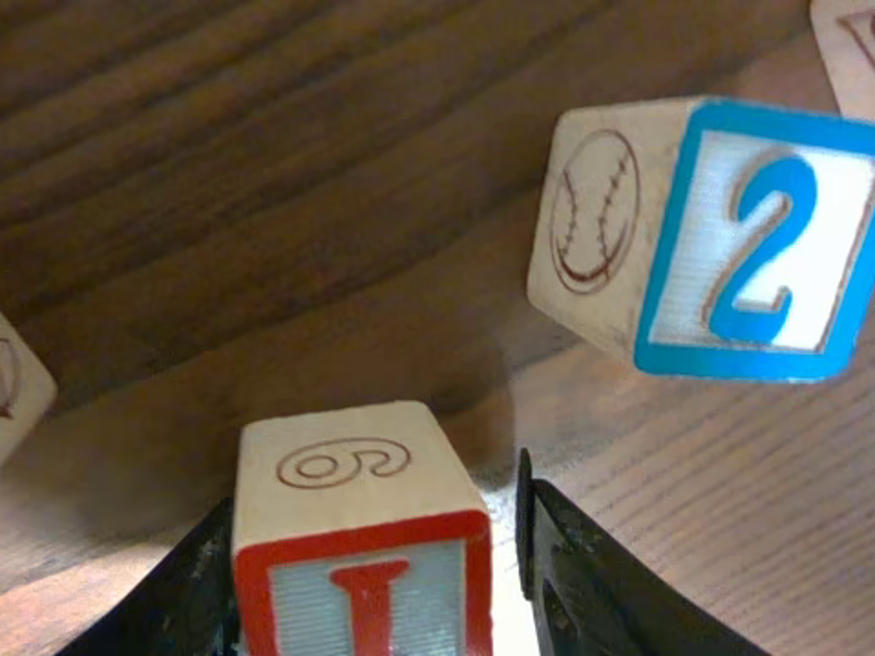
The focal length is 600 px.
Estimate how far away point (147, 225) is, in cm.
8.2
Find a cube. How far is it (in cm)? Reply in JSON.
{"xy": [722, 201], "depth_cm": 6.2}
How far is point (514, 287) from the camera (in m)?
0.094
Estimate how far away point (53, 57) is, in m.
0.074
